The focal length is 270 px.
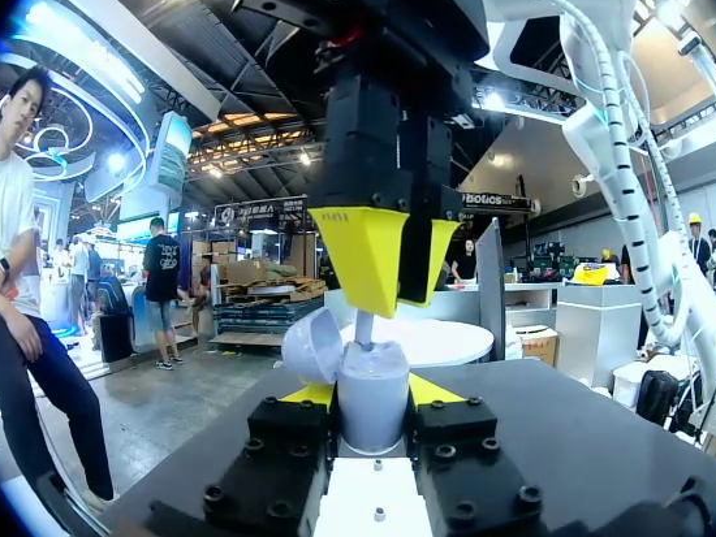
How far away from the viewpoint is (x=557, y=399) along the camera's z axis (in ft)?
1.14

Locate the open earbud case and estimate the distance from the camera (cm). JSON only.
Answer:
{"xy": [372, 410], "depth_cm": 8.3}

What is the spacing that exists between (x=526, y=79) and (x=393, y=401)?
130.30 inches

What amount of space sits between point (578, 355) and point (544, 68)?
329.2cm

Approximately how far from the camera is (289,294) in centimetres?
315.1

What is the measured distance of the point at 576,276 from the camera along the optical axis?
1673 mm

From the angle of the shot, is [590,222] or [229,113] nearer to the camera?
[590,222]

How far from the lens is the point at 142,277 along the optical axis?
234.2cm

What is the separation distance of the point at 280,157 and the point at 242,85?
6.139 feet

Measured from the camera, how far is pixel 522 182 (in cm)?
448.6

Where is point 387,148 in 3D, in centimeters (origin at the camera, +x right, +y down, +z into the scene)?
(0.8, -3.6, 7.6)

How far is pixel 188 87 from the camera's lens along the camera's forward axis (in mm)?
2465

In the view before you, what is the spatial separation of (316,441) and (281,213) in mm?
5743

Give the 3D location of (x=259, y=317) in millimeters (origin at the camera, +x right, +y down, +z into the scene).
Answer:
(-1136, 564, 2986)

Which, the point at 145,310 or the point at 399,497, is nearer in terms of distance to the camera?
the point at 399,497

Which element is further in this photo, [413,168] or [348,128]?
[413,168]

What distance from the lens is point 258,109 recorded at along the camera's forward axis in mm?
4352

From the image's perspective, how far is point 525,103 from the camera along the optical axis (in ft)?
9.06
